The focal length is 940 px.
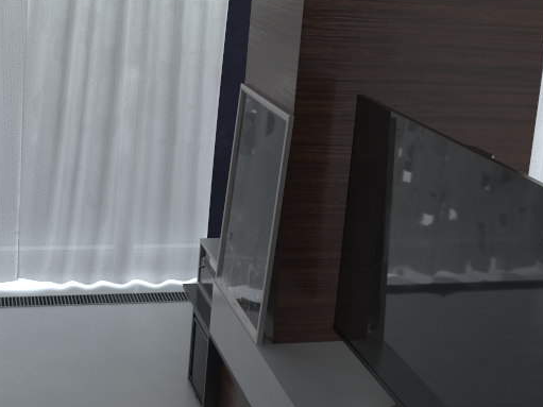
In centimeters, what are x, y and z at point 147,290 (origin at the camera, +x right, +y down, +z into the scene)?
(-59, 41, 448)

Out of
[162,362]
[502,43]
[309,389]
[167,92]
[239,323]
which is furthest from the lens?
[167,92]

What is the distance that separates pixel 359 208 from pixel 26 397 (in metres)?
1.54

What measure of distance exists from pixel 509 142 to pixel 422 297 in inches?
33.1

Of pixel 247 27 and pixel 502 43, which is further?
pixel 247 27

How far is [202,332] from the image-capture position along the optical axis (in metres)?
3.48

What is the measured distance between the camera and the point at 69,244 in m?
4.36

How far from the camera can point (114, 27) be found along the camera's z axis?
4.09 meters

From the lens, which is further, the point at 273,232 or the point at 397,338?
the point at 273,232

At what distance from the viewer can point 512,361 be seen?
195cm

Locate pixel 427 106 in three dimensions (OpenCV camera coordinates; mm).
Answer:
(464, -289, 2812)

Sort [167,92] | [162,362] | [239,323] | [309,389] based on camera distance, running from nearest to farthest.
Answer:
[309,389]
[239,323]
[162,362]
[167,92]

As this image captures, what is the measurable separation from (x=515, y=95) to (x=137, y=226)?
213 centimetres

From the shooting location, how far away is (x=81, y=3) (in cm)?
408

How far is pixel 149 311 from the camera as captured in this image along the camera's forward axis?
4251 mm

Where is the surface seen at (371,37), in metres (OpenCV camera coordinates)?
(0.29, -0.48, 2.69)

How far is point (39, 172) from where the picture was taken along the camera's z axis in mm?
4232

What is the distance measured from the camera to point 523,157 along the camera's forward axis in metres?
2.97

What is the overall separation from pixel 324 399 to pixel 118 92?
206 centimetres

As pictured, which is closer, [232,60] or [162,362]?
[162,362]

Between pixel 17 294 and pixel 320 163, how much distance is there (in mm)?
2065

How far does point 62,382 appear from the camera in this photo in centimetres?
358

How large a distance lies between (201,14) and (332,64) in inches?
66.2
